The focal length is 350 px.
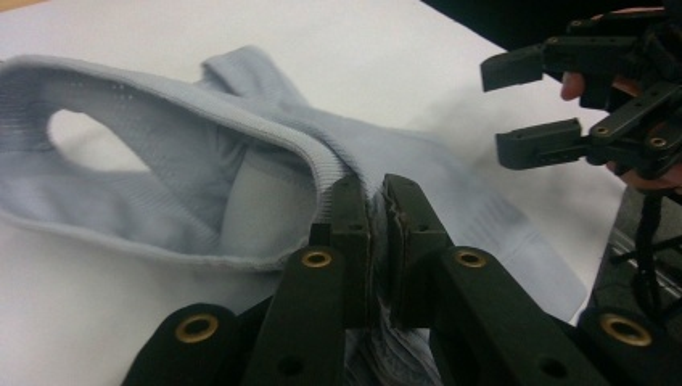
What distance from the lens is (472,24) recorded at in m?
0.49

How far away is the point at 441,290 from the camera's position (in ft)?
0.23

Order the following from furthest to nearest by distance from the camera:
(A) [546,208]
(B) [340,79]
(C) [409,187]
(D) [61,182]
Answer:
(B) [340,79]
(A) [546,208]
(D) [61,182]
(C) [409,187]

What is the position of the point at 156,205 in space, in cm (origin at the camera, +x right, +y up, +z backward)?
(-11.2, -0.7, -21.1)

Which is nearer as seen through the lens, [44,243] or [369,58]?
[44,243]

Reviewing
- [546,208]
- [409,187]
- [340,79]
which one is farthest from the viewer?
[340,79]

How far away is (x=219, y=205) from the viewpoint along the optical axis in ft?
0.67

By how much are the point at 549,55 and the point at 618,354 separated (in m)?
0.24

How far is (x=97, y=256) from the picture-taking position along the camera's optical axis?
7.86 inches

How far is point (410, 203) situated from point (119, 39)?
1.077 feet

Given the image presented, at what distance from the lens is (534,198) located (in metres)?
0.29

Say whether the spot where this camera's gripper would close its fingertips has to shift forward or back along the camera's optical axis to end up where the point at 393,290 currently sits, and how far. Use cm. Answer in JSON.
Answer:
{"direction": "back", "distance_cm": 2.6}

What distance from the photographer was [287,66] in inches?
12.77

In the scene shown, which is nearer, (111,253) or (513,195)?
(111,253)

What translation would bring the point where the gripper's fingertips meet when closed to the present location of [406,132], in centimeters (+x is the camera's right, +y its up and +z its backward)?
(4.7, 6.1, -19.2)

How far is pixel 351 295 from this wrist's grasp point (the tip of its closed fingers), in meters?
0.04

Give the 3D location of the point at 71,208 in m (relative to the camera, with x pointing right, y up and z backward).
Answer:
(-0.156, -0.008, -0.200)

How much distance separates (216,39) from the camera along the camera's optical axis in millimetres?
327

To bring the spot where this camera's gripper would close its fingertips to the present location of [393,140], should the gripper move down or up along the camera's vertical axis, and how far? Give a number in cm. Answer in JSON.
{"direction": "up", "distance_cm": 5.2}

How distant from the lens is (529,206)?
0.947ft

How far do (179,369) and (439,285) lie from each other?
0.05 meters

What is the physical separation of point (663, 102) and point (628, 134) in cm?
2.4

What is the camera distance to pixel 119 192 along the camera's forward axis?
0.708 feet

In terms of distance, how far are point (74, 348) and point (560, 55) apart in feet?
1.09

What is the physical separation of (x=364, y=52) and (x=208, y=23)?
15.7 cm

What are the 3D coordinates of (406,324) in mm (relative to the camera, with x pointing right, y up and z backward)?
(15, -31, -82)

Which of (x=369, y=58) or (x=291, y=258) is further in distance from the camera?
(x=369, y=58)
